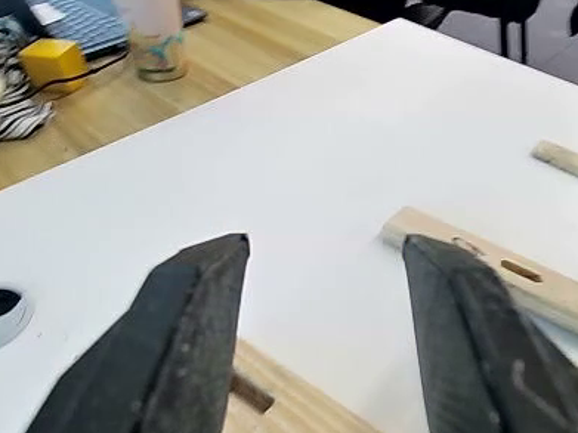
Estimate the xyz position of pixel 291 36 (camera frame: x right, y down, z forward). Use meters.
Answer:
(0.005, -0.278, 0.680)

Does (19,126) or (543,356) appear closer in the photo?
(543,356)

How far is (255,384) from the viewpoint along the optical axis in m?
0.297

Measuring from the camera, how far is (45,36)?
581mm

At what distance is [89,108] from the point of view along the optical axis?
0.536 metres

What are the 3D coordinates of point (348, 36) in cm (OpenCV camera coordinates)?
(9.2, -27.9, 67.9)

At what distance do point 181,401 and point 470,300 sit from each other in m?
0.044

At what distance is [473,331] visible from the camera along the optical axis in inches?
2.43

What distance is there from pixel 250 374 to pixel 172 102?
1.195 feet

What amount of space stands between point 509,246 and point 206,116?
34.3 cm

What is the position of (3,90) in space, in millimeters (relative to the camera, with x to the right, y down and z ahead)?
(-291, -129, 473)

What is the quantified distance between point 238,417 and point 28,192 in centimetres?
28.6

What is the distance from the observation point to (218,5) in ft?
2.439

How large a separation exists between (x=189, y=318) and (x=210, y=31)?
2.246 ft

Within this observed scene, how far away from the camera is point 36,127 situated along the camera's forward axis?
0.500 m

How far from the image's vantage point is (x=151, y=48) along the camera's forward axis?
547 mm

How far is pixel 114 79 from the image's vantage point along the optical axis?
0.582 meters

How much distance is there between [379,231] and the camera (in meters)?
0.393

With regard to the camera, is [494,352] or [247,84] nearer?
[494,352]

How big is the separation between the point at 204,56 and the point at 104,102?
0.517 ft
